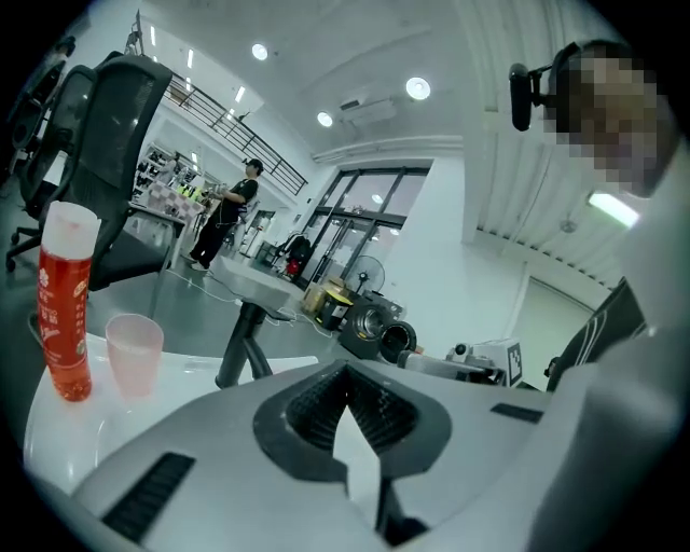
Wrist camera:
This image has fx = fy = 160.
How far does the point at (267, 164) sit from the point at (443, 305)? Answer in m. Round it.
roughly 6.21 m
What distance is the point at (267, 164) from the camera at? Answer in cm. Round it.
roughly 443 cm
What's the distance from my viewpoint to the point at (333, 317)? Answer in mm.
roughly 2448 mm
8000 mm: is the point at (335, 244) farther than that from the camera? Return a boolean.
false
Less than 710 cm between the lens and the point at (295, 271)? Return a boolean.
true
